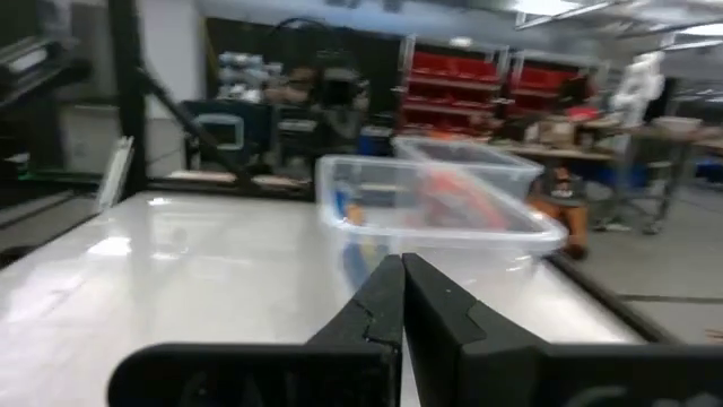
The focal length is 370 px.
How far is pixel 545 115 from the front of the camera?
3552mm

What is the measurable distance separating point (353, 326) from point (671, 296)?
299.2cm

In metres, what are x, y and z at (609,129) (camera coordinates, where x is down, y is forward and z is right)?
(-0.666, 3.218, 2.187)

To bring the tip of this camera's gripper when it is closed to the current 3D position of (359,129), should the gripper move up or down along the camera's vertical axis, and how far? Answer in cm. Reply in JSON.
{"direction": "up", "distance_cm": 13.0}

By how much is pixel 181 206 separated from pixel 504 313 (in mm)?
561

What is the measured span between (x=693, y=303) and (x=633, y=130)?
4.932ft

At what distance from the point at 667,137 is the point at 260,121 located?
3.357 meters

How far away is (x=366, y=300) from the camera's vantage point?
74mm

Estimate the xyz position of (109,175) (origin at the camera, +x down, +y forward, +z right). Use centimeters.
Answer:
(-5.1, 64.1, -45.1)

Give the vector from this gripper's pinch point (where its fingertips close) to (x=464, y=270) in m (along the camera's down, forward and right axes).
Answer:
(0.030, 0.158, 0.064)

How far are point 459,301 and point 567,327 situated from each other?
42.7 centimetres

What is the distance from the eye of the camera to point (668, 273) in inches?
102.57

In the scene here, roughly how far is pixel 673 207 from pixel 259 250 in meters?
5.590

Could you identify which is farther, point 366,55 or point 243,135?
point 366,55

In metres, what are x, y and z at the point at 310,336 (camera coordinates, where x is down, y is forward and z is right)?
(0.130, 0.359, -0.053)

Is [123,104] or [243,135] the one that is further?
[243,135]

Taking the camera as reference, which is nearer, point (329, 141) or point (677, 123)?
point (329, 141)

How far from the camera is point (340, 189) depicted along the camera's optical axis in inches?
18.39

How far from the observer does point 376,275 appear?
0.089 meters

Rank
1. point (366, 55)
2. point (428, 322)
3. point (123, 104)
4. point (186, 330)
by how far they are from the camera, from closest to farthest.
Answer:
point (428, 322) < point (186, 330) < point (123, 104) < point (366, 55)

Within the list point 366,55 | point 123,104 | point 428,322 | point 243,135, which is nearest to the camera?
point 428,322

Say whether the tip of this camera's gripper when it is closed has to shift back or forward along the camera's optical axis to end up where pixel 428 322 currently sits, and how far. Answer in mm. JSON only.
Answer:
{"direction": "back", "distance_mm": 35}

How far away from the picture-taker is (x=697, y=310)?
2.134 meters

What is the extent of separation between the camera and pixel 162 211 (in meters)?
0.626

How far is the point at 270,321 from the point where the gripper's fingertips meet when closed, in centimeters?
30.2

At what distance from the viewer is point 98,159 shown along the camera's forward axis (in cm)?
382.6

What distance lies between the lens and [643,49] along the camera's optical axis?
4.632 m
